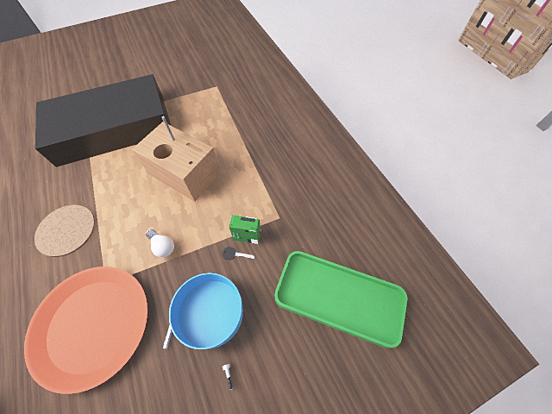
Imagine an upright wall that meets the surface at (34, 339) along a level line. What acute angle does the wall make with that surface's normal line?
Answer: approx. 31 degrees
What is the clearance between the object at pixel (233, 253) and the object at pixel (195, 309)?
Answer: approx. 3.8 cm
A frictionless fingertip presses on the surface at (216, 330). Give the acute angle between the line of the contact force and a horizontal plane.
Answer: approx. 90 degrees
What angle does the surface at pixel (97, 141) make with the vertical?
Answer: approx. 0 degrees
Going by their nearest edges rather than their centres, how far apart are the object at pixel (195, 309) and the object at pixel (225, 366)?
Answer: approx. 2.5 cm
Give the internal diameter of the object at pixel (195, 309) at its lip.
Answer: approx. 10.0 cm
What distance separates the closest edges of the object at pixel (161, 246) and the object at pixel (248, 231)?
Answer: approx. 9.9 cm
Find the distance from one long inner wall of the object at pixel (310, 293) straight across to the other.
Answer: approx. 8.4 cm
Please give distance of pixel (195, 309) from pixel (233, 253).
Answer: approx. 10.5 cm
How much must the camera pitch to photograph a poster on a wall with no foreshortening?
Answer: approx. 61 degrees
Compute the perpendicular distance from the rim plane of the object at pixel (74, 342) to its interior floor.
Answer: approx. 1.2 cm
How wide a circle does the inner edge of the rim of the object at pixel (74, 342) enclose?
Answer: approx. 16.8 cm
